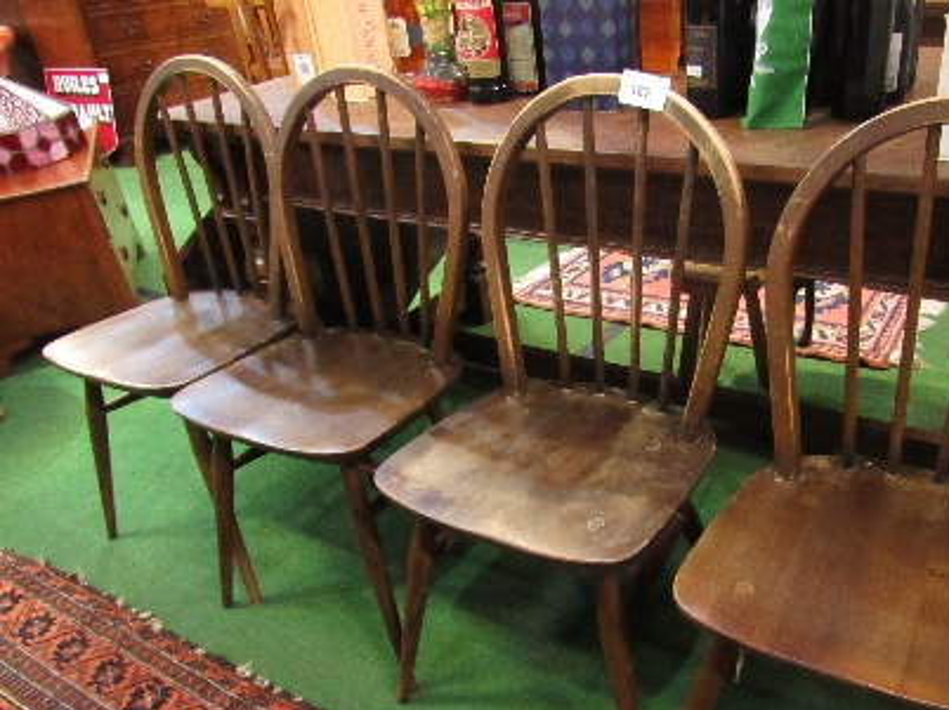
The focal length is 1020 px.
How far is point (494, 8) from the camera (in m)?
1.427
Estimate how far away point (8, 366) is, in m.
2.294
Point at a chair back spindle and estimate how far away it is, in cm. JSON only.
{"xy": [588, 227], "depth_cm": 119.7}
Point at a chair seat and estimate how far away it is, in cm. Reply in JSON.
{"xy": [898, 590], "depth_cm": 98.7}
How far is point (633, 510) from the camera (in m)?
1.103
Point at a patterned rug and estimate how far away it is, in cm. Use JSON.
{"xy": [659, 300], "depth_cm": 246.4}
